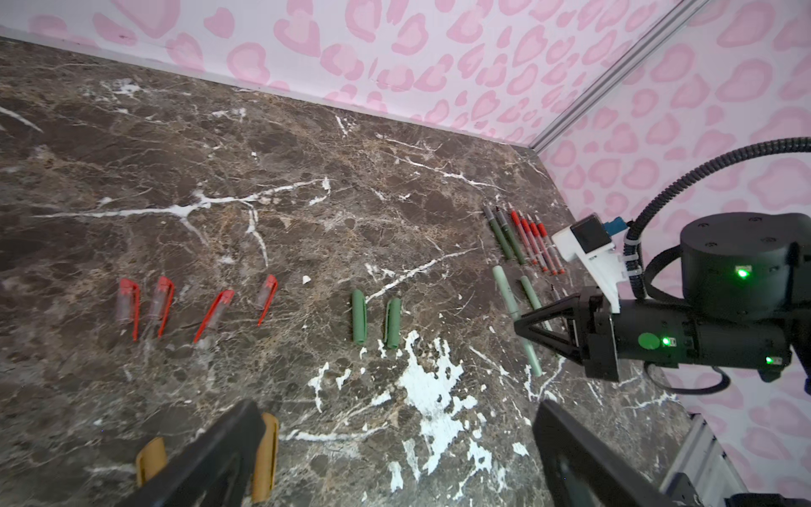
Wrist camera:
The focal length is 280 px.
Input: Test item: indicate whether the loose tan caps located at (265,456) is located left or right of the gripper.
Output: Going by the photo, left.
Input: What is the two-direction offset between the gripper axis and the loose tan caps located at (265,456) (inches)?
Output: It's 4.2 inches to the left and 6.3 inches down.
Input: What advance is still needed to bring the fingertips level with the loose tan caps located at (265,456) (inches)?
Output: 3.2 inches ahead.
